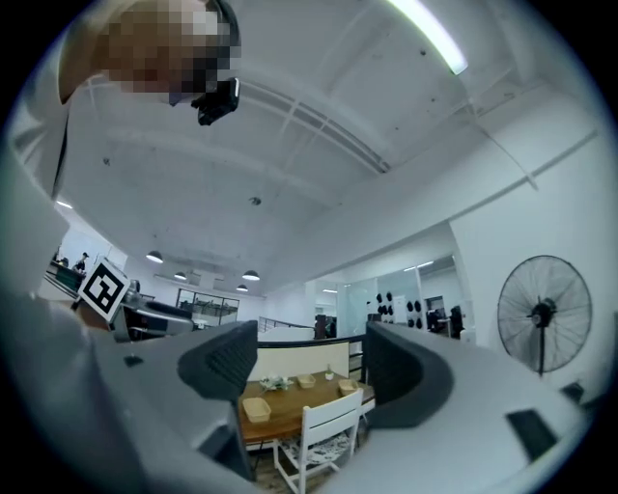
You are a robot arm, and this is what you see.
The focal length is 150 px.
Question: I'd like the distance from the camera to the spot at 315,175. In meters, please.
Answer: 2.555 m or so.

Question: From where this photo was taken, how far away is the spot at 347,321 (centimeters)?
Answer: Around 456.6 cm.

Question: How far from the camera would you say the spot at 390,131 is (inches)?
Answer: The spot at 390,131 sits about 60.2 in away.

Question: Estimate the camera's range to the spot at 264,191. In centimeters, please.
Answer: The spot at 264,191 sits about 292.1 cm away.

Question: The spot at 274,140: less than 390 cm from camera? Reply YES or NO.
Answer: YES

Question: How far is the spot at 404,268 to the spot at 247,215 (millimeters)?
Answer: I get 4295 mm.

